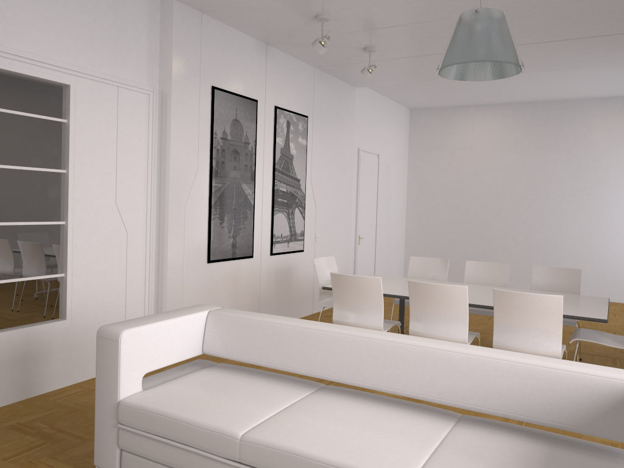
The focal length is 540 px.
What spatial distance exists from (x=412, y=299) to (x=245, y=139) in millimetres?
2653

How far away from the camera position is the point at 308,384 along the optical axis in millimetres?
2960

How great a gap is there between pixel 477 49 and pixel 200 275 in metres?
3.57

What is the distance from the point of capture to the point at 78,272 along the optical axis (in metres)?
4.34

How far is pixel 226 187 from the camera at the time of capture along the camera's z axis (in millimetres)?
5645

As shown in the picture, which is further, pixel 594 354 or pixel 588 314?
pixel 594 354

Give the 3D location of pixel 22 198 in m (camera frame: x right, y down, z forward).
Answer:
(-2.11, -0.18, 3.95)

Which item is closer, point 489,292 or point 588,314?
point 588,314

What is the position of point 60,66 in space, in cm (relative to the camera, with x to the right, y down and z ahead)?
(-190, -118, 407)

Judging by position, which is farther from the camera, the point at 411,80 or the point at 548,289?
the point at 411,80

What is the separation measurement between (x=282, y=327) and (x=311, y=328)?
0.18 m

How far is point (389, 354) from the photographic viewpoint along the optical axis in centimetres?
265

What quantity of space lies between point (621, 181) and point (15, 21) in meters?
9.11

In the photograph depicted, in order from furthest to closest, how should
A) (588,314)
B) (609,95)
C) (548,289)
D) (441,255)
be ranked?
(441,255) → (609,95) → (548,289) → (588,314)

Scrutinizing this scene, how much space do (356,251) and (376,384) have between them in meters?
6.28

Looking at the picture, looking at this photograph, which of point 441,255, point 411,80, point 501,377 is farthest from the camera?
point 441,255

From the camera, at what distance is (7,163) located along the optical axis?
384 cm

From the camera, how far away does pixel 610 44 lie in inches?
229

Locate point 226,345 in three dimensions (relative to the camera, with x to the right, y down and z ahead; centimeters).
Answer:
(-49, 71, 312)

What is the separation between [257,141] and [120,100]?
1810 mm

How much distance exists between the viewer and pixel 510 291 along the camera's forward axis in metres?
3.91

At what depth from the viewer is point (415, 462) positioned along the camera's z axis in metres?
2.09

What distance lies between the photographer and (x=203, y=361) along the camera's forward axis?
3.38 m
